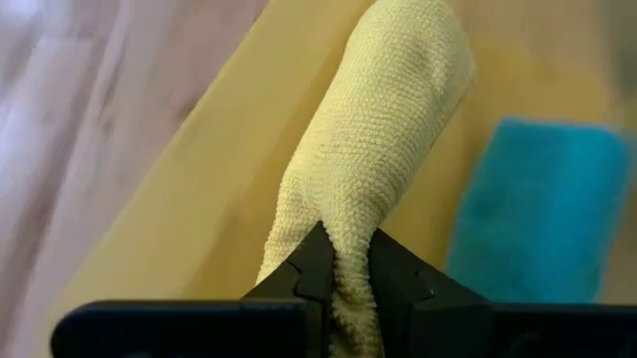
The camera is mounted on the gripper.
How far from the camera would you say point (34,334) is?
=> I'd estimate 0.147m.
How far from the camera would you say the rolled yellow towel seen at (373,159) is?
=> I'd estimate 0.092m.
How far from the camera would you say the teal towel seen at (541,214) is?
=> I'd estimate 0.126m.
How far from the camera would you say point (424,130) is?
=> I'd estimate 0.100m.
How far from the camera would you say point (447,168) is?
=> I'd estimate 0.176m.
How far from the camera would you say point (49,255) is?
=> I'd estimate 0.158m.
